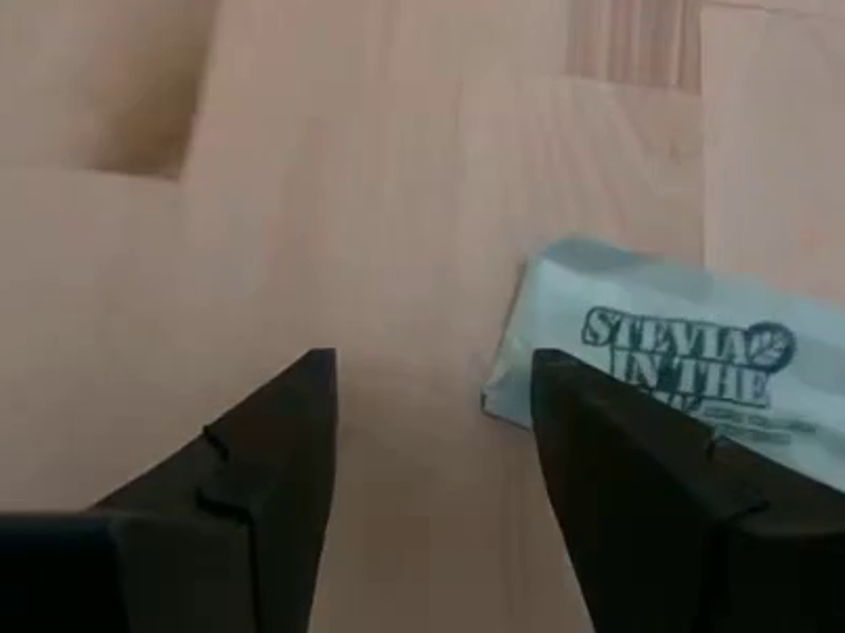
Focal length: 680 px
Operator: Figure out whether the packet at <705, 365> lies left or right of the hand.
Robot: right
